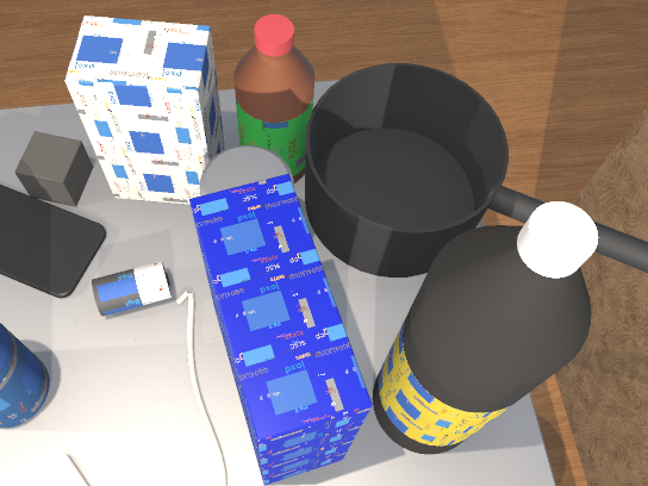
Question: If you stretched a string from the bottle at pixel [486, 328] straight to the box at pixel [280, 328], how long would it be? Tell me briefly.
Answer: ~11.9 centimetres

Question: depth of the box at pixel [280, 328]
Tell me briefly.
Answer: 39.5 centimetres, roughly.

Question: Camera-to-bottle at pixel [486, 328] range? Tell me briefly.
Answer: 33.9 centimetres, roughly.

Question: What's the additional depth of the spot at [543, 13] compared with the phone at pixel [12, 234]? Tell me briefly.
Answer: 100.6 centimetres farther.

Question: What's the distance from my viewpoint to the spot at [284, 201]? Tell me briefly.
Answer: About 43.2 centimetres.

